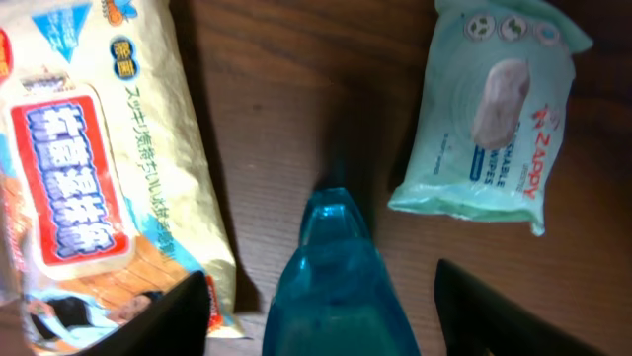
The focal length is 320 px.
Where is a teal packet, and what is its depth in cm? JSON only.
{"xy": [506, 41], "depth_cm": 15.4}
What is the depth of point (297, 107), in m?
0.190
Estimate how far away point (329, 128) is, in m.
0.191
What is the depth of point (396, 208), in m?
0.180
